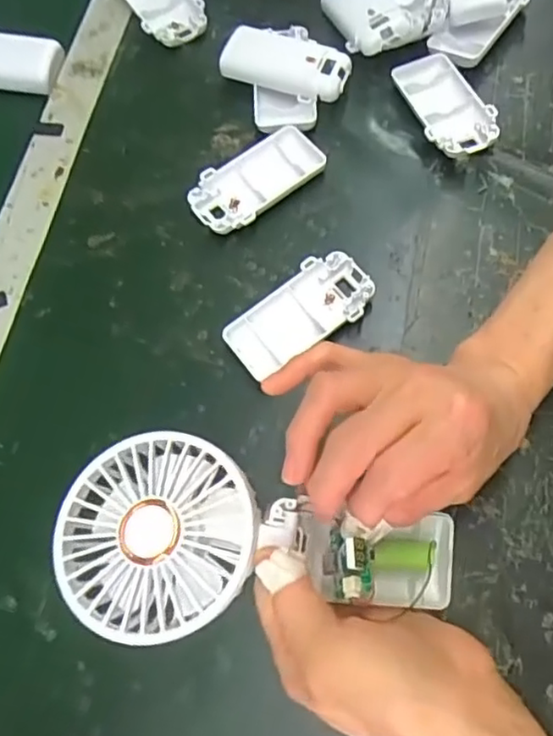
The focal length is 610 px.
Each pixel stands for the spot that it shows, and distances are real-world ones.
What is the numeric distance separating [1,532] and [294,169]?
0.290 metres

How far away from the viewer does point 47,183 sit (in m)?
0.464

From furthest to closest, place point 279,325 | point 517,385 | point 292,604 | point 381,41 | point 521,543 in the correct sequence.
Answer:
point 381,41 > point 279,325 > point 521,543 > point 517,385 > point 292,604

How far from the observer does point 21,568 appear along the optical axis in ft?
1.217

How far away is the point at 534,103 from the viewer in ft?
1.393

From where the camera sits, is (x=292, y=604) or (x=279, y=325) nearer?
(x=292, y=604)

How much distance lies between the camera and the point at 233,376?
1.293ft

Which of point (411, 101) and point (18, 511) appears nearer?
point (18, 511)

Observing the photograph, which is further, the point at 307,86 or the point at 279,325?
the point at 307,86

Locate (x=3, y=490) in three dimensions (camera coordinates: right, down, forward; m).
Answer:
(-0.158, 0.070, 0.392)

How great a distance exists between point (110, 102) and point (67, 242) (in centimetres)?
12.4

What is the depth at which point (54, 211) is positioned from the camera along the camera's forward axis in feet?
1.503

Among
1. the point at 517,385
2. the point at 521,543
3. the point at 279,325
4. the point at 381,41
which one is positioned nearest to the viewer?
the point at 517,385

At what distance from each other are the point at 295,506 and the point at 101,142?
0.326m

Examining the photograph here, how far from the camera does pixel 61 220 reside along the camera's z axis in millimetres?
453

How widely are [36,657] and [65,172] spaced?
1.044 feet

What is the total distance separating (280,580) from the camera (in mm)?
264

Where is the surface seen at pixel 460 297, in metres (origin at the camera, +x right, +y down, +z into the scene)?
(0.120, -0.047, 0.384)

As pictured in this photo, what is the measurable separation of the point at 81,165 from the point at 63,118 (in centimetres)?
5.2

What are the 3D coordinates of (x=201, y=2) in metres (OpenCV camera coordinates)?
(-0.061, -0.302, 0.494)

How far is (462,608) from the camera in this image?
1.073ft

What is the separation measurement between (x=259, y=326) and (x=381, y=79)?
217 mm

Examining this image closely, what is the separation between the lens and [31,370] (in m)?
0.414
